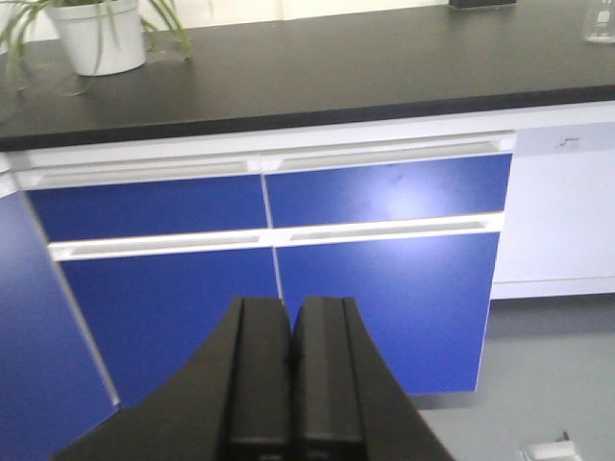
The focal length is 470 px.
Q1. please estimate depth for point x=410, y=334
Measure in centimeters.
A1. 90.2 cm

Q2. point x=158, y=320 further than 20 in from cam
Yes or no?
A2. yes

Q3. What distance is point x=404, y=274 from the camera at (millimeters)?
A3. 830 mm

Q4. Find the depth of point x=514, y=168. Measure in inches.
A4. 46.0 in

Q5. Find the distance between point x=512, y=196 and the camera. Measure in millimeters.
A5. 1216 mm

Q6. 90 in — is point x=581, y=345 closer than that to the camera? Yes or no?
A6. yes

